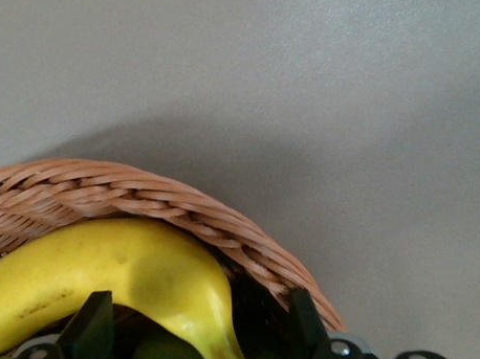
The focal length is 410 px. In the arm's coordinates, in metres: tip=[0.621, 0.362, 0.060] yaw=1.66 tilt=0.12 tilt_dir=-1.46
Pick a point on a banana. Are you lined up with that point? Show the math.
Banana: pixel (156, 271)
Spot straight below the gripper: (199, 305)
Gap right in the image ≈ -0.016 m
Gap up in the image ≈ 0.015 m
Image right, in the arm's axes = (cos(yaw), sin(yaw)) = (cos(1.66), sin(1.66)) = (-0.089, 0.996)
Image up, in the arm's axes = (-sin(yaw), cos(yaw)) = (-0.996, -0.089)
Move = gap right × image right + gap up × image up = -0.016 × (-0.089, 0.996) + 0.015 × (-0.996, -0.089) = (-0.014, -0.017) m
Target = tip + move = (0.621, 0.362) + (-0.014, -0.017) = (0.607, 0.345) m
Distance to move = √((-0.014)² + (-0.017)²) = 0.022 m
Lined up (within 0.02 m)? 0.022 ≥ 0.02, so no
